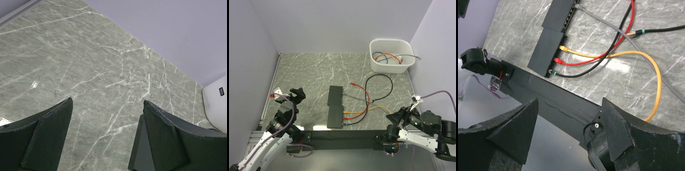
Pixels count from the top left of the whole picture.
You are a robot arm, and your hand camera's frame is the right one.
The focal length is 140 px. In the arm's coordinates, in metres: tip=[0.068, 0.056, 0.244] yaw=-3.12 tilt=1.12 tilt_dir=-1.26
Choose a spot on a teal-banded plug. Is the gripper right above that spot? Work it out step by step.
Teal-banded plug: at (633, 32)
Spot straight below the gripper: (621, 105)
Offset right in the image ~ 0.044 m
Offset up in the image ~ 0.180 m
Image right, in the arm's axes = (cos(yaw), sin(yaw)) = (cos(-3.12), sin(-3.12)) = (-1.000, -0.022)
Image up, in the arm's axes = (-sin(yaw), cos(yaw)) = (0.022, -1.000)
Move = offset right * image right + offset up * image up = 0.044 * (-1.000, -0.022) + 0.180 * (0.022, -1.000) = (-0.040, -0.181) m
Goal = tip + move = (0.068, 0.056) + (-0.040, -0.181) = (0.028, -0.125) m
Distance to move = sqrt((-0.040)**2 + (-0.181)**2) = 0.185 m
Lined up (within 0.02 m)? 0.185 >= 0.02, so no
